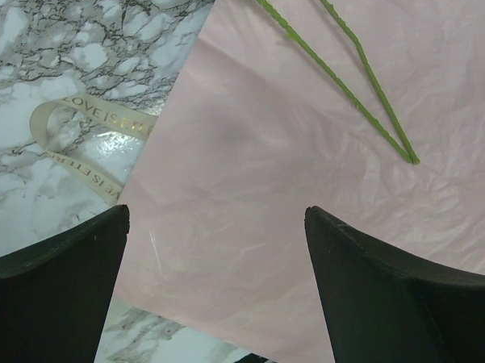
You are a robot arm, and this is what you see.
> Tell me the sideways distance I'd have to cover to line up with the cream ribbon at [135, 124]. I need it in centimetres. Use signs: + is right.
-8.2
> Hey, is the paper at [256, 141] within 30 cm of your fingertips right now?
yes
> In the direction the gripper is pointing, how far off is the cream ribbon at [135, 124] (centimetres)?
14.8
